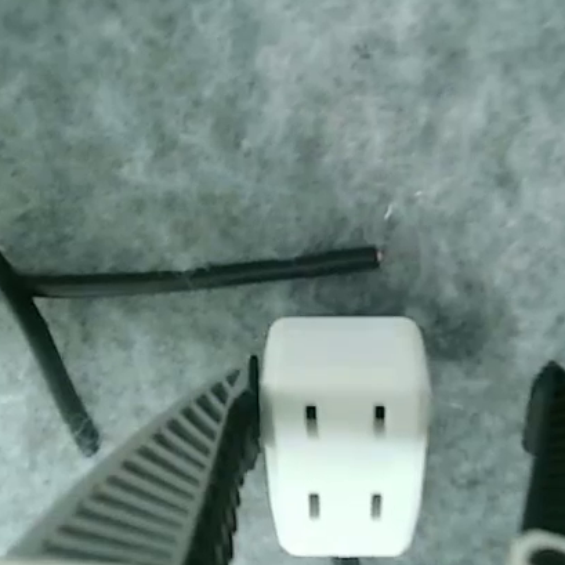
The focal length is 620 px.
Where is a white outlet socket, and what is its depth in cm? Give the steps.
Position in the image: (341, 464)
Endpoints: (264, 459), (426, 459)
Size in the image = 426 - 264 = 162 px
Actual size ≈ 2.9 cm
Depth = focal length · actual size / size in the image = 620 · 2.9 / 162 = 11.1 cm
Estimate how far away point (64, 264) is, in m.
0.13
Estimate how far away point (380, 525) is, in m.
0.12
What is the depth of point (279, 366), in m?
0.11
